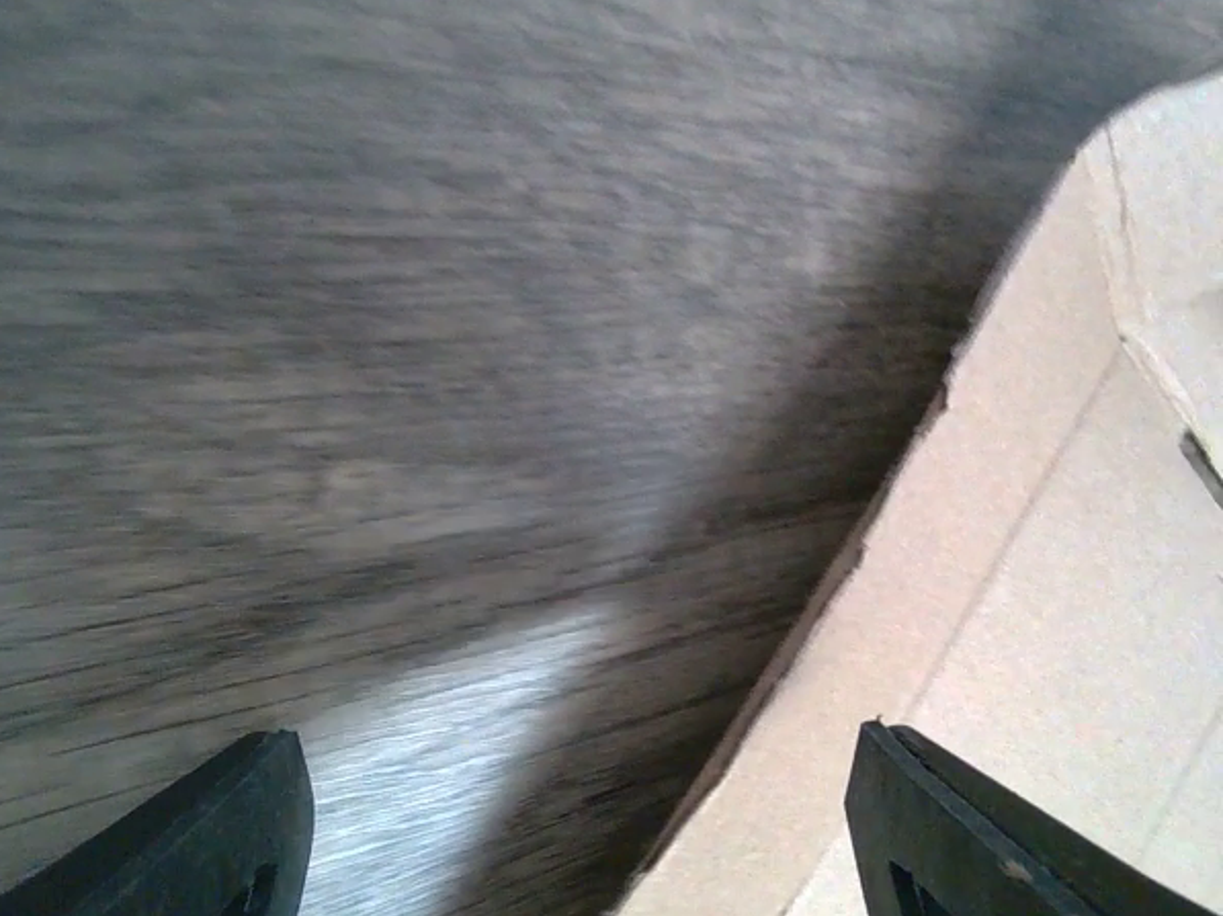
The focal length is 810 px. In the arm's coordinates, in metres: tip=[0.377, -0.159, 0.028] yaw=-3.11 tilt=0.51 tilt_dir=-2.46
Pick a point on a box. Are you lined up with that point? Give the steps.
Box: pixel (1021, 605)
Spot straight below the gripper: (524, 715)
Gap right in the image ≈ 0.098 m
Gap up in the image ≈ 0.003 m
Image right, in the arm's axes = (cos(yaw), sin(yaw)) = (cos(-3.11), sin(-3.11)) = (-1.000, -0.032)
Image up, in the arm's axes = (-sin(yaw), cos(yaw)) = (0.032, -1.000)
Move = gap right · image right + gap up · image up = 0.098 · (-1.000, -0.032) + 0.003 · (0.032, -1.000) = (-0.098, -0.006) m
Goal = tip + move = (0.377, -0.159) + (-0.098, -0.006) = (0.279, -0.165) m
Distance to move = √((-0.098)² + (-0.006)²) = 0.098 m
Lined up (within 0.02 m)? 0.098 ≥ 0.02, so no
